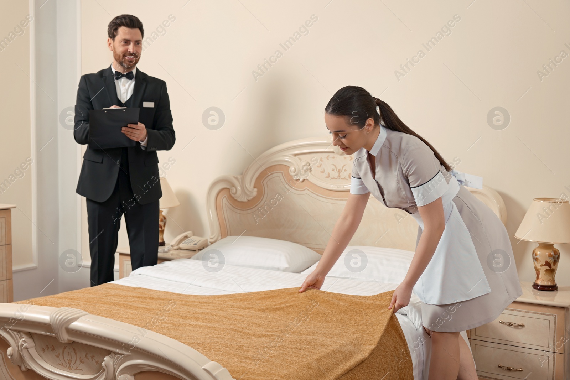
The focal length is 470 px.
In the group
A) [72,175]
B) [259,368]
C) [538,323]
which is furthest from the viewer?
[72,175]

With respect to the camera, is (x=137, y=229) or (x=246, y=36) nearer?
(x=137, y=229)

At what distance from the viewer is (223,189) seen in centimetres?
328

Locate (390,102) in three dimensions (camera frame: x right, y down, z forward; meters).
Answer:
(0.64, -0.53, 2.86)

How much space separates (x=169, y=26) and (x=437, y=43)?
201 centimetres

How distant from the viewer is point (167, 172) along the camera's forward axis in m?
3.66

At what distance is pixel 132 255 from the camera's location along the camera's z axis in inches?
111

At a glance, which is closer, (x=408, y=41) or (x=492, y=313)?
(x=492, y=313)

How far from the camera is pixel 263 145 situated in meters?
3.29

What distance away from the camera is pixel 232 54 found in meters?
3.36

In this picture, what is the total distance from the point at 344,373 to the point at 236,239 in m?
1.71

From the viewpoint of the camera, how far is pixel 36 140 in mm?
3844

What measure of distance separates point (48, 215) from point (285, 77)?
238cm

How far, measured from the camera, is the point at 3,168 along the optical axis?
366 cm

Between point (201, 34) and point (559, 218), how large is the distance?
8.56 feet

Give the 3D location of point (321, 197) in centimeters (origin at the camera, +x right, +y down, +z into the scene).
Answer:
(23, 5, 298)

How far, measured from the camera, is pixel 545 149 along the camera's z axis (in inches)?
97.3

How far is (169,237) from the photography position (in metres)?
3.64

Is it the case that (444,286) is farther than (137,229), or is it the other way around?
(137,229)

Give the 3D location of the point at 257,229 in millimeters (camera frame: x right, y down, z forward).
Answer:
(-190, 271, 3209)

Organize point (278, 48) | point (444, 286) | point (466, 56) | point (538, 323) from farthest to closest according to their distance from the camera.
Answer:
point (278, 48)
point (466, 56)
point (538, 323)
point (444, 286)

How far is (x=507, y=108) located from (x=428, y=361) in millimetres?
1504

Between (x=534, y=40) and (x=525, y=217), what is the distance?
3.07 ft
